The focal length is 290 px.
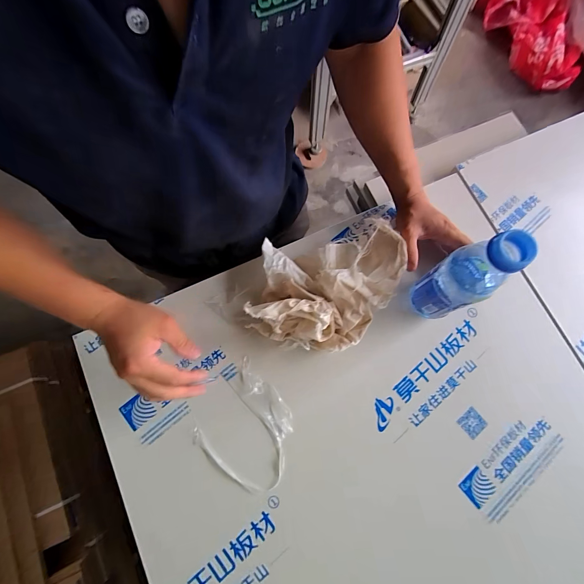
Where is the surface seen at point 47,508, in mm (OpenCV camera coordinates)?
(-751, 670, 903)

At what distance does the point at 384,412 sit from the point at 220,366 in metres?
0.25

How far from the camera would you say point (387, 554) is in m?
0.38

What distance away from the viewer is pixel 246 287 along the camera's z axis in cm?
45.7

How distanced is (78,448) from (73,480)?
0.359 ft

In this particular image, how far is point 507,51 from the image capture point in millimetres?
1747

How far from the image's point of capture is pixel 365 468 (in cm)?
41.0

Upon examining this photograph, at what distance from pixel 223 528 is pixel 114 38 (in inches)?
19.87

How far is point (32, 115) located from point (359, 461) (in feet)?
1.62

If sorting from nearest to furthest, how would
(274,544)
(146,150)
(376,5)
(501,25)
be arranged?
1. (146,150)
2. (376,5)
3. (274,544)
4. (501,25)

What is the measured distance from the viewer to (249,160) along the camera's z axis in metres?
0.32

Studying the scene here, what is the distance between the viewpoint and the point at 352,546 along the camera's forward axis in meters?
0.39

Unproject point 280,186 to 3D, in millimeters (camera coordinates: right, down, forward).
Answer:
(-15, -152, 430)

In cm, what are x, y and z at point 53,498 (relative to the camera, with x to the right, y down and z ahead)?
(-74.4, 64.8, 91.7)

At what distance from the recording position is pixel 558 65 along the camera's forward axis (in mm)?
1578

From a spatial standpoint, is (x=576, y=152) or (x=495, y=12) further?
(x=495, y=12)

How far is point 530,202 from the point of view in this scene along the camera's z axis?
0.50 m

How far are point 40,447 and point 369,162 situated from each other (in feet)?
5.97

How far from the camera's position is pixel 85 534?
3.105 feet

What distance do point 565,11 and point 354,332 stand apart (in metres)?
2.53

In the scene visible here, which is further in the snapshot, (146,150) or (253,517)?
(253,517)

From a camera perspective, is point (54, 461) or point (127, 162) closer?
point (127, 162)

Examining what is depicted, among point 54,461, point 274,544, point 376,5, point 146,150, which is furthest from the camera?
point 54,461
